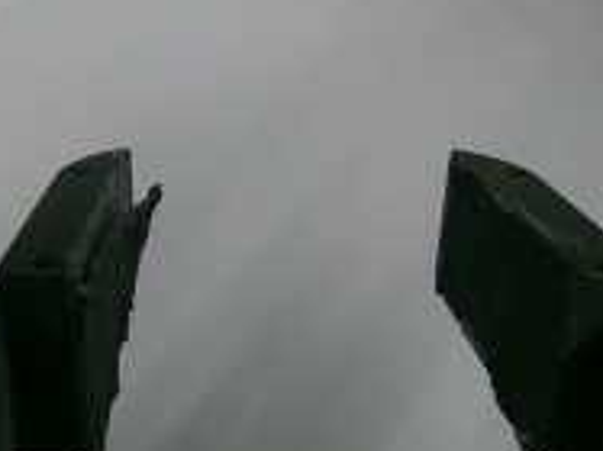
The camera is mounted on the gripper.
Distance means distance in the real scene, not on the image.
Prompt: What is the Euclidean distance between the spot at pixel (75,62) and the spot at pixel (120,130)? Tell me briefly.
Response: Roughly 2.9 cm in a straight line.

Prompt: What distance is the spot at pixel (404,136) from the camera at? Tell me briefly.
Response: Somewhere near 20.8 cm.

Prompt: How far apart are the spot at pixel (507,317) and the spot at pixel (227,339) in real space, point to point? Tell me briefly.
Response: 9.7 cm

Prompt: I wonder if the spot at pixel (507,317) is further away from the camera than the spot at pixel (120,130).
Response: no

